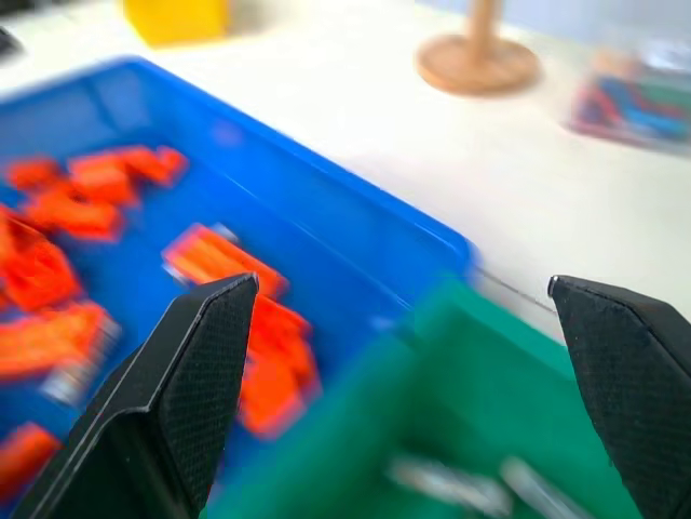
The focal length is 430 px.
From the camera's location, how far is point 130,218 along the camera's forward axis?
30.1cm

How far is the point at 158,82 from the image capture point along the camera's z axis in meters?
0.329

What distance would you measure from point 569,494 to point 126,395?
0.576ft

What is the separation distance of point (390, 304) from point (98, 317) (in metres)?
0.158

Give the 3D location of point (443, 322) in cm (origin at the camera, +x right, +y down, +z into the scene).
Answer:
(3.7, 2.5, 16.1)

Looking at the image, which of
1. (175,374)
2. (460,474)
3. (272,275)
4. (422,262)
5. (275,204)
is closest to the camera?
(175,374)

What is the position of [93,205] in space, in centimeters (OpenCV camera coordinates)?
(-17.6, -3.5, 29.3)

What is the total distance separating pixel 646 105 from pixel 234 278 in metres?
0.394

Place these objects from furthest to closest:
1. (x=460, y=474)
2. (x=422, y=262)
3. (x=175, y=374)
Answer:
(x=422, y=262) > (x=460, y=474) > (x=175, y=374)

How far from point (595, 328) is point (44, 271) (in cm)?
27.8

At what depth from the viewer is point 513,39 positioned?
49.1 centimetres

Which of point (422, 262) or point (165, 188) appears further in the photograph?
point (165, 188)

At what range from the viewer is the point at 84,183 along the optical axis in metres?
0.296

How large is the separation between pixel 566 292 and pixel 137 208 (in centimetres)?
29.7

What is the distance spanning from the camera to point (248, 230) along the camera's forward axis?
0.940ft

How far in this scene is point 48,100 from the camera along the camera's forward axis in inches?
13.11

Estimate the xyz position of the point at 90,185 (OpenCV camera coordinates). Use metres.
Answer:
(-0.181, -0.050, 0.298)

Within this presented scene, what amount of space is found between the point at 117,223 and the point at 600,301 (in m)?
0.301

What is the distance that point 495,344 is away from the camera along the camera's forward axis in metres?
0.156

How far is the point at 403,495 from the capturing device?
17.6 cm

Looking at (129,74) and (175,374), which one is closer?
(175,374)

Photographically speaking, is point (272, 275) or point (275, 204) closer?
point (272, 275)

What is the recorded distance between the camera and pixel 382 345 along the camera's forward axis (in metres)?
0.149
